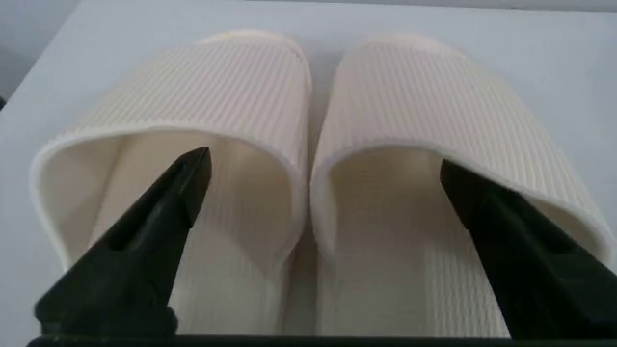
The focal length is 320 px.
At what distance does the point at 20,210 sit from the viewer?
0.196 metres

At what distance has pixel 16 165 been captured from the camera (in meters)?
0.216
